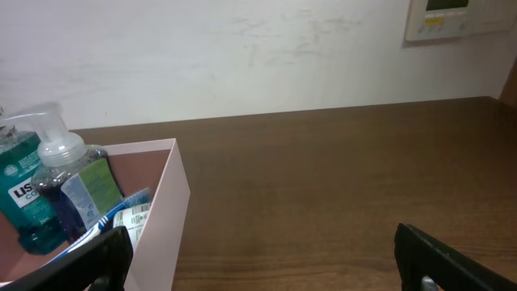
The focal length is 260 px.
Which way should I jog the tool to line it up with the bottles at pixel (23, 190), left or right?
left
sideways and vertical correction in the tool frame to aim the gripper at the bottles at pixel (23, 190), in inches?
9.7 inches left, 3.4 inches down
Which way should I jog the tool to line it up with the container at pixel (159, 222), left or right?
left
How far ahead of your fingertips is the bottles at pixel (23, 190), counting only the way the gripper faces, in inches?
6.1 inches
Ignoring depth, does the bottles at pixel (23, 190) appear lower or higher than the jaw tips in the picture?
higher
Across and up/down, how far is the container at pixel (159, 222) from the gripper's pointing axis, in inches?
3.6 inches left, 3.9 inches down
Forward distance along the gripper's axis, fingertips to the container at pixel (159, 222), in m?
0.122 metres
